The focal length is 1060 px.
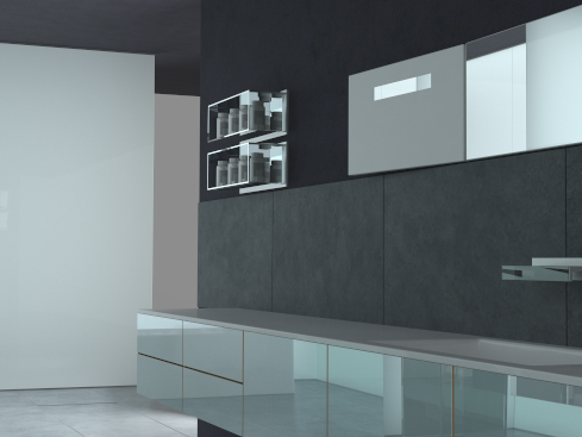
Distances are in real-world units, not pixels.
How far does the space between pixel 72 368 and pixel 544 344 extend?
8.07 meters

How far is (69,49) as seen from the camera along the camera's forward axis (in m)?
11.6

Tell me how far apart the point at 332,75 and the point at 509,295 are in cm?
207

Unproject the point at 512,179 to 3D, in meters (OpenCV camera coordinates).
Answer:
(0.93, -0.17, 4.54)

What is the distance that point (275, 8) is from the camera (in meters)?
6.87

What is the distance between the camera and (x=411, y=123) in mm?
5177

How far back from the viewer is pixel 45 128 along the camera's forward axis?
11.5m

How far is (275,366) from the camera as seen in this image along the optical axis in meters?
4.94

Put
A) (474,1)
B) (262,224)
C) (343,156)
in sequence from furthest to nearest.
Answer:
(262,224), (343,156), (474,1)

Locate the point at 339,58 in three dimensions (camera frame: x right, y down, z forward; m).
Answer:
(0.27, -0.91, 6.04)

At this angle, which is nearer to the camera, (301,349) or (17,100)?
(301,349)

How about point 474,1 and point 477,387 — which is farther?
point 474,1

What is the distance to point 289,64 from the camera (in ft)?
21.8

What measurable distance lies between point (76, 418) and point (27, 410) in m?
0.71

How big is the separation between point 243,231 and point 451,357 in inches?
147

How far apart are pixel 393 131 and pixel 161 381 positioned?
2.28m

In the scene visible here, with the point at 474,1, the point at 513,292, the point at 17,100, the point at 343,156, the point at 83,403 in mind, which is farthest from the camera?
the point at 17,100

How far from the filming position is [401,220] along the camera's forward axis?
5.35 metres

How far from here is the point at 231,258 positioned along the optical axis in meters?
7.43

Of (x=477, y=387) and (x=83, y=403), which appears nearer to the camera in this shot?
(x=477, y=387)

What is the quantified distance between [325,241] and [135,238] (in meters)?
6.06

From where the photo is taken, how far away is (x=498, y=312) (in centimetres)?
461

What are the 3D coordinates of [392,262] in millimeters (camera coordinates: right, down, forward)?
(510, 224, 5424)
